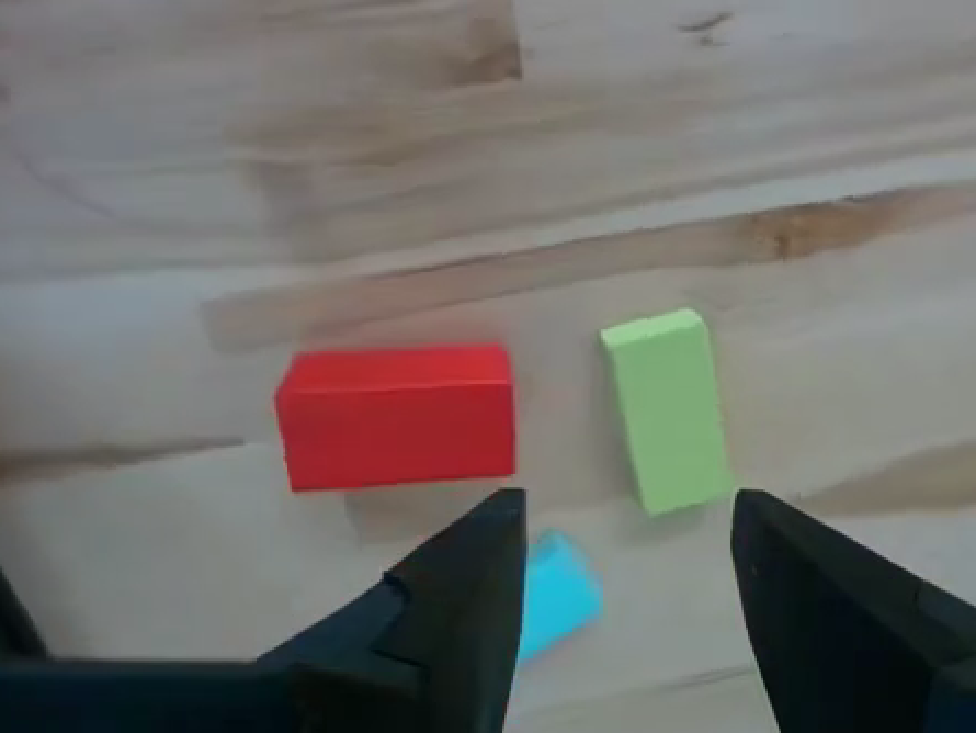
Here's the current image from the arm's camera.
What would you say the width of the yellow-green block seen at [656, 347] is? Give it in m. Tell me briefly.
It's about 0.031 m across.
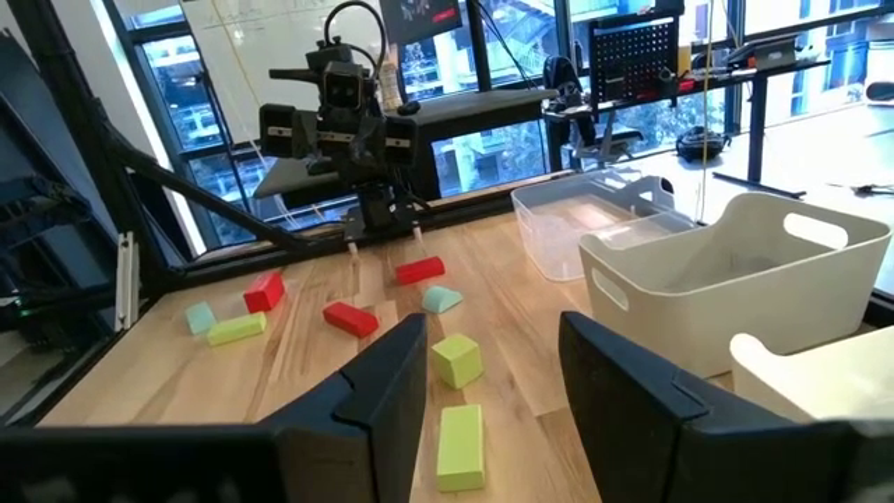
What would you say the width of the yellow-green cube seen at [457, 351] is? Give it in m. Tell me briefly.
It's about 0.038 m across.
